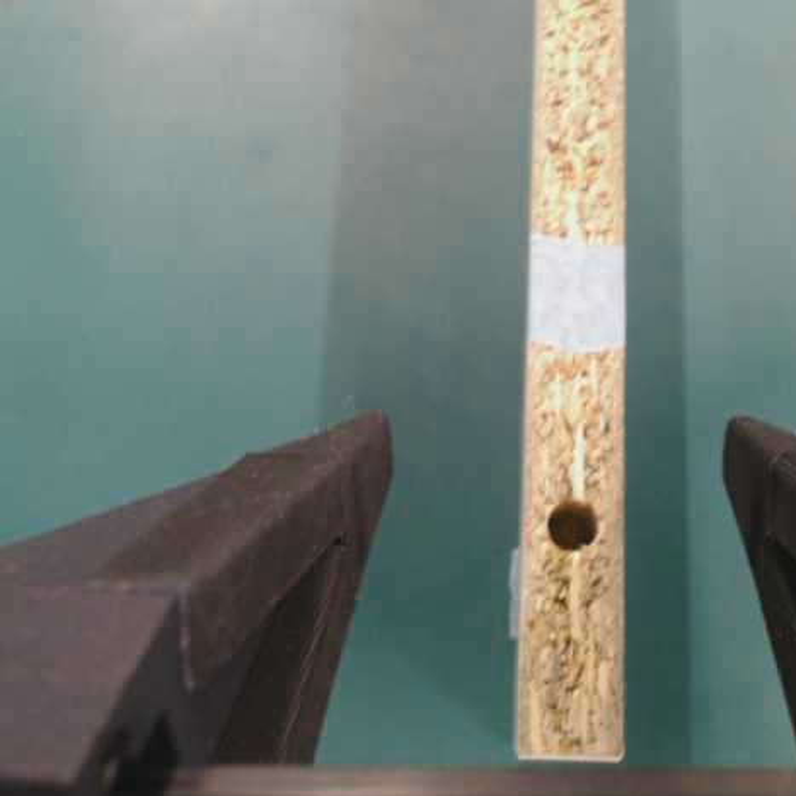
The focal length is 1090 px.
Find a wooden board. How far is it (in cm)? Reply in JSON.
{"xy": [570, 689], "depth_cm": 15.8}
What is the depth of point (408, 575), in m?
0.22
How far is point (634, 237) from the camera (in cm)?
23.6
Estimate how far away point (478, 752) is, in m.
0.21
